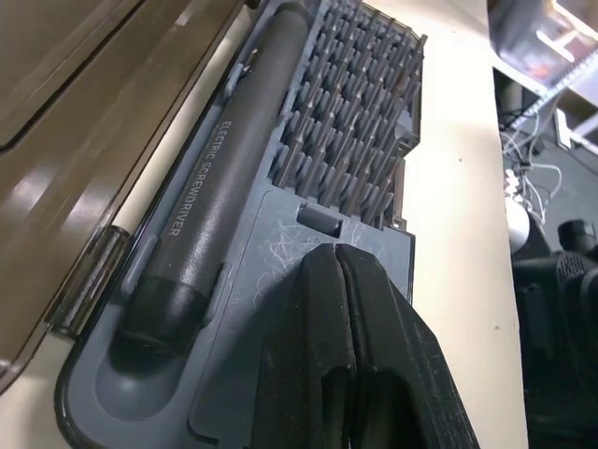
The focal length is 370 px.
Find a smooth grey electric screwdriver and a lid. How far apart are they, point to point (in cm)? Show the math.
Smooth grey electric screwdriver: pixel (173, 292), depth ≈ 7.9 cm
Lid: pixel (63, 191), depth ≈ 10.1 cm
Gap across the image ≈ 4.5 cm
Depth gap = 10.1 − 7.9 = 2.2 cm
Total distance = √(gap across the image² + depth gap²) = √(4.5² + 2.2²) = 5.0 cm
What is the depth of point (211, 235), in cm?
8.9
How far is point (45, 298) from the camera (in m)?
0.090
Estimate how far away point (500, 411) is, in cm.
13.0
